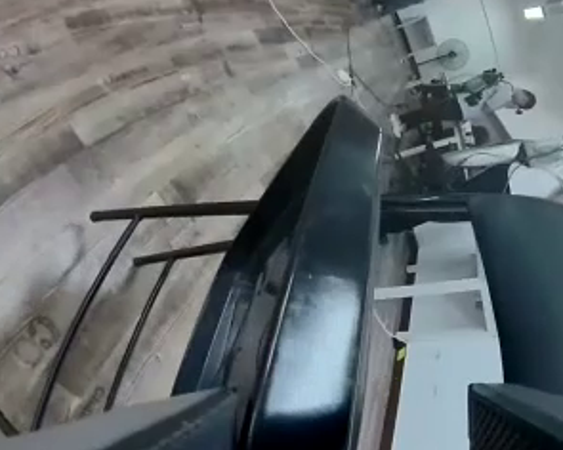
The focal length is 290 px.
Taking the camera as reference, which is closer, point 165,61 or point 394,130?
point 165,61

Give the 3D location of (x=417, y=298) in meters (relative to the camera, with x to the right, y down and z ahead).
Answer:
(1.150, 0.634, 2.226)

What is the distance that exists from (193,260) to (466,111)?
325.2 centimetres

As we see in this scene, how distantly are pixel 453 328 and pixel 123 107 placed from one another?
2241 mm

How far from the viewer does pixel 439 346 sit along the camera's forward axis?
1.743 metres

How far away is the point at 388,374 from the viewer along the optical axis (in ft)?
5.779

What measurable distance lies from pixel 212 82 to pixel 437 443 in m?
2.205

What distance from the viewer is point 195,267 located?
2.966ft

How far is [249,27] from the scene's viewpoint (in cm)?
137.7

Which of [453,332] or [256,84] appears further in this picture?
[453,332]

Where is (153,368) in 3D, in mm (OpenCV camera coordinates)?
(-358, 374, 719)

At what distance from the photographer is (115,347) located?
0.670 meters

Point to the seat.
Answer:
[300,342]

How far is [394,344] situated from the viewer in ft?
6.343

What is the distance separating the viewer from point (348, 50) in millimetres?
2563

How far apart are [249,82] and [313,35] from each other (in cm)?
109.5

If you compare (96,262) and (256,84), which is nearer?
(96,262)

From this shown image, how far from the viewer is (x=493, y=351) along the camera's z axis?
1.450 m
